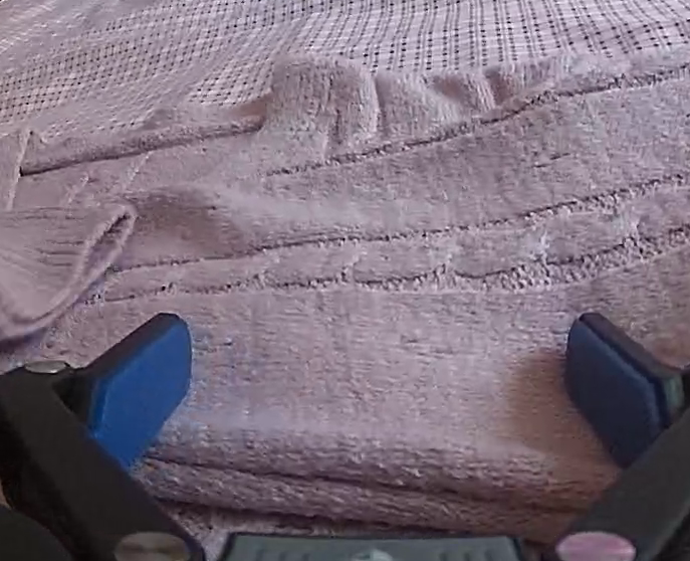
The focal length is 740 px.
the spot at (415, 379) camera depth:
16.3 cm
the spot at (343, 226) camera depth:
21.8 cm
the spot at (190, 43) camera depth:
47.2 cm
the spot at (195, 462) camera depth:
15.3 cm
